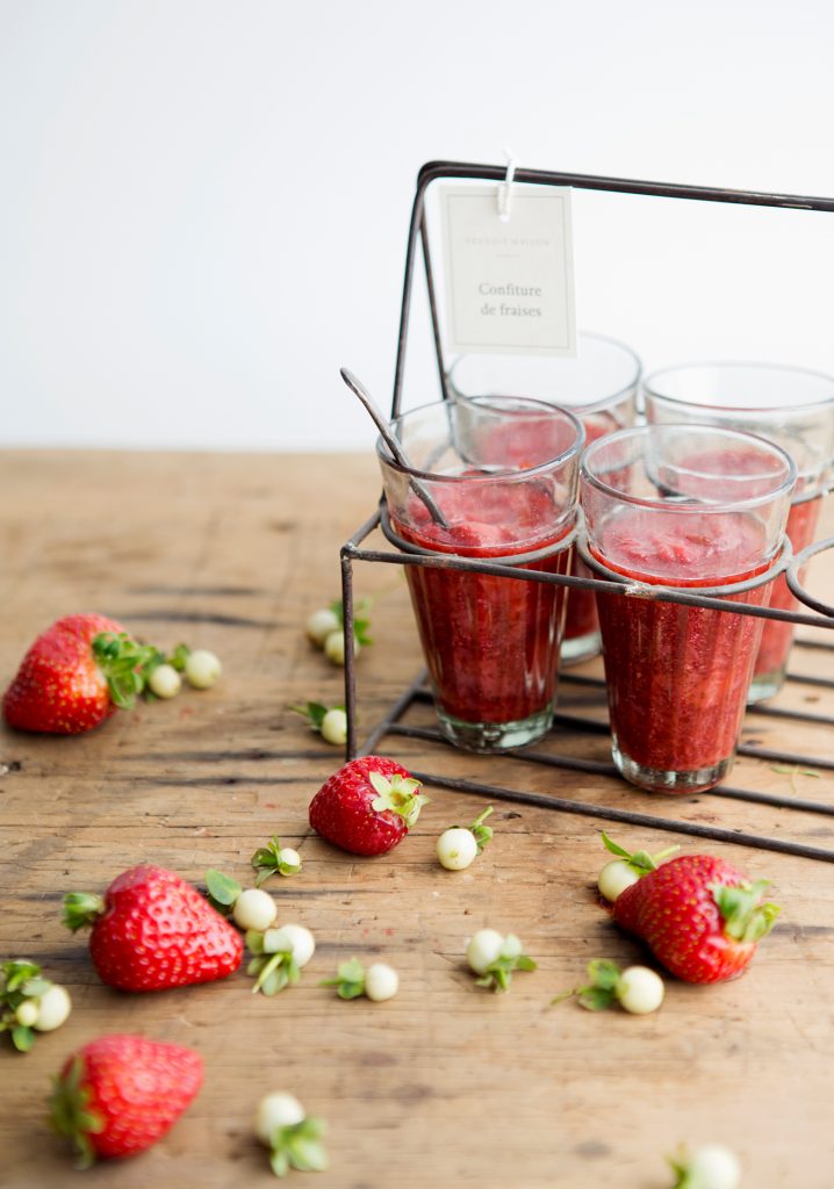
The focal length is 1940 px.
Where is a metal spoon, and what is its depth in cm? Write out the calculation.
Position in the image: (392, 442)
Endpoints: (345, 367), (444, 527)
Size in pixels = √((444 - 345)² + (527 - 367)²) = 188 px
Actual size ≈ 5.3 cm
Depth = focal length × actual size / size in pixels = 1940 × 5.3 / 188 = 54.7 cm
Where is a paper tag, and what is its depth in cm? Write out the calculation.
Position in the image: (509, 269)
Endpoints: (496, 186), (522, 353)
Size in pixels = √((522 - 496)² + (353 - 186)²) = 169 px
Actual size ≈ 5.0 cm
Depth = focal length × actual size / size in pixels = 1940 × 5.0 / 169 = 57.4 cm
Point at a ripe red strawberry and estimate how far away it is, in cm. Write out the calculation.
Position in the image: (153, 931)
Endpoints: (65, 907), (242, 955)
Size in pixels = √((242 - 65)² + (955 - 907)²) = 183 px
Actual size ≈ 4.7 cm
Depth = focal length × actual size / size in pixels = 1940 × 4.7 / 183 = 49.8 cm
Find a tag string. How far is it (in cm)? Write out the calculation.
Position in the image: (507, 187)
Endpoints: (502, 221), (510, 149)
Size in pixels = √((510 - 502)² + (221 - 149)²) = 72 px
Actual size ≈ 2.1 cm
Depth = focal length × actual size / size in pixels = 1940 × 2.1 / 72 = 56.6 cm
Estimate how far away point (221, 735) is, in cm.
61.7
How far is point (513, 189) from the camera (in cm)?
56.6
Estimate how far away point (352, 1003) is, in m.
0.506
